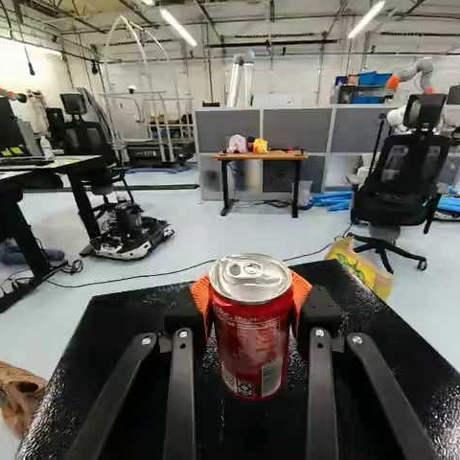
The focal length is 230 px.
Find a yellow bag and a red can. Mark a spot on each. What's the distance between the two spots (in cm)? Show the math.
Yellow bag: at (367, 272), depth ≈ 138.1 cm
Red can: at (254, 334), depth ≈ 14.5 cm
Difference across the image ≈ 71.8 cm
Depth difference = 138.1 - 14.5 = 123.6 cm
Distance = sqrt(difference across the image^2 + depth difference^2) = sqrt(71.8^2 + 123.6^2) = 142.9 cm
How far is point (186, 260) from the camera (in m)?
1.947
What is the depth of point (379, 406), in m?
0.092
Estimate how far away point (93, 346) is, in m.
0.304
